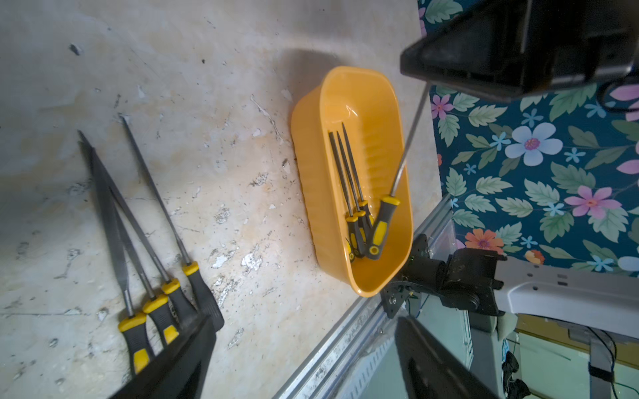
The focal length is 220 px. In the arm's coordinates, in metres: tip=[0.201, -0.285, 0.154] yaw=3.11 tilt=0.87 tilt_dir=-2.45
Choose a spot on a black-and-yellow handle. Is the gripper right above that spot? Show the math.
Black-and-yellow handle: pixel (131, 326)
Where the gripper would land: (203, 267)
Error right in the image: about -0.050 m
Error up in the image: about -0.031 m
Image right, in the arm's axes = (cos(yaw), sin(yaw)) = (cos(3.11), sin(3.11)) = (-1.000, 0.032)
Image up, in the arm's axes = (-sin(yaw), cos(yaw)) = (-0.032, -1.000)
Move = error right * image right + error up * image up = -0.050 * (-1.000, 0.032) + (-0.031) * (-0.032, -1.000) = (0.051, 0.029) m
Target = tip + move = (0.201, -0.285) + (0.051, 0.029) = (0.252, -0.256) m
Distance to move = sqrt(0.051^2 + 0.029^2) = 0.059 m
Lined up (within 0.02 m)? 0.059 >= 0.02, so no
